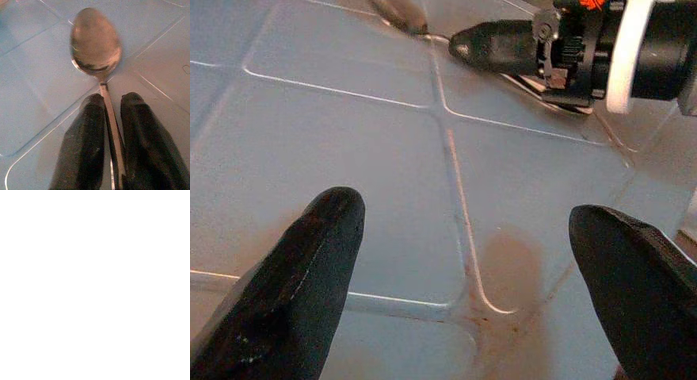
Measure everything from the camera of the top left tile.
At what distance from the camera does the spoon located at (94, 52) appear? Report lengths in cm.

12.4

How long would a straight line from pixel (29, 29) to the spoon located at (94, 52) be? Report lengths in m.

0.125

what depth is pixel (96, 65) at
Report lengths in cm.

12.5

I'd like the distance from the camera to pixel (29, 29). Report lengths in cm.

20.4

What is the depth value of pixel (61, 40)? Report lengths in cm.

17.3

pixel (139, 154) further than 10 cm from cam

no

